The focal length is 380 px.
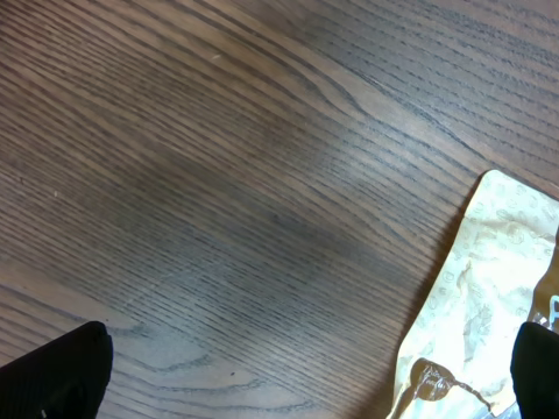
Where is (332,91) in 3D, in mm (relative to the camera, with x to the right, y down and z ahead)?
(25, -56, 176)

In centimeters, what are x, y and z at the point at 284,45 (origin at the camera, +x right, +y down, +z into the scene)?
(0.3, -7.5, 17.4)

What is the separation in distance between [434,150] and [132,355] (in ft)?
0.628

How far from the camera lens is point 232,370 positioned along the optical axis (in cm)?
20.8

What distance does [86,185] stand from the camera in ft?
0.630

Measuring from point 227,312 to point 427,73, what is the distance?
0.155 meters

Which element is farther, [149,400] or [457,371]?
[149,400]

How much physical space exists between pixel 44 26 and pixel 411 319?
0.227 metres

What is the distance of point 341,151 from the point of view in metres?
0.182

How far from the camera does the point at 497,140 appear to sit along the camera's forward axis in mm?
176

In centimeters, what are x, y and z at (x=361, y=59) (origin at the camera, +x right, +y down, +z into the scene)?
(3.8, -7.0, 17.3)

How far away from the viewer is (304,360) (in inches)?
8.06

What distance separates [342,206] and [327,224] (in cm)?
1.2

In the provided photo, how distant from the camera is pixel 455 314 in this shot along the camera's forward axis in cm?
18.4

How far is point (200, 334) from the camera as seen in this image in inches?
8.07

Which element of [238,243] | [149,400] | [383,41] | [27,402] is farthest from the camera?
[149,400]

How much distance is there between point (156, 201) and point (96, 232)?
0.035 metres

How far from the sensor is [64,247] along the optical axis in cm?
19.9

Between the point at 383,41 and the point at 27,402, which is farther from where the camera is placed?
the point at 383,41

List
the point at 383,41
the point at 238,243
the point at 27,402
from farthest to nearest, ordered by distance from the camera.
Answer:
the point at 238,243 > the point at 383,41 > the point at 27,402

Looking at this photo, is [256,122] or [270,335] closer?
[256,122]

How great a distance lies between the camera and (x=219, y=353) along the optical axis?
20.7cm

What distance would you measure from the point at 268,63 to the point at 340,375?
16.6 centimetres
